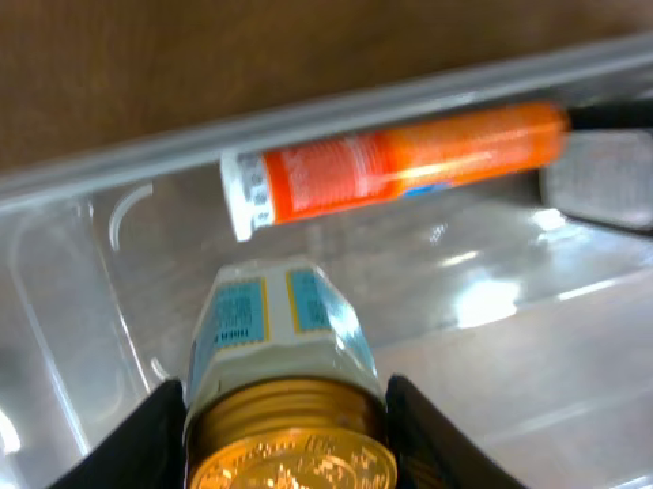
Which is farther out, the surface at (621, 169) or the surface at (536, 241)?
Answer:
the surface at (536, 241)
How far back from the lens is the surface at (14, 52)?
Answer:
6.1 in
Depth reading at the surface at (448, 159)?
Answer:
6.7 in
From where this photo was taken, how far away is the surface at (582, 290)?
Answer:
9.8 in
How far away from the viewer does the surface at (350, 428) sit?
Answer:
2.8 in
